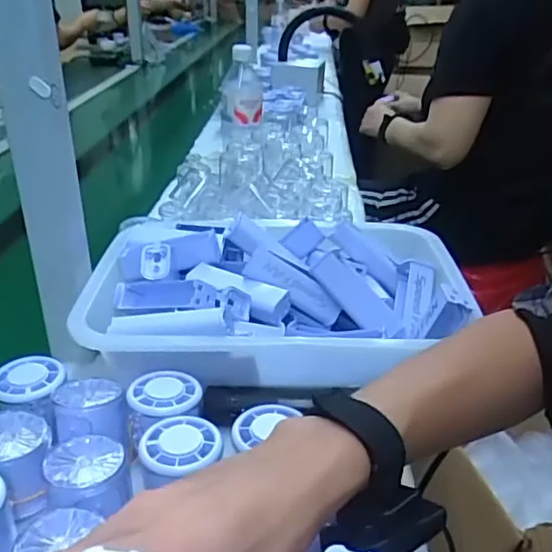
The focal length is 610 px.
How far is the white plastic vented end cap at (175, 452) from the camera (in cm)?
43.2
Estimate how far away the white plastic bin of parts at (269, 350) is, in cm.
60.4
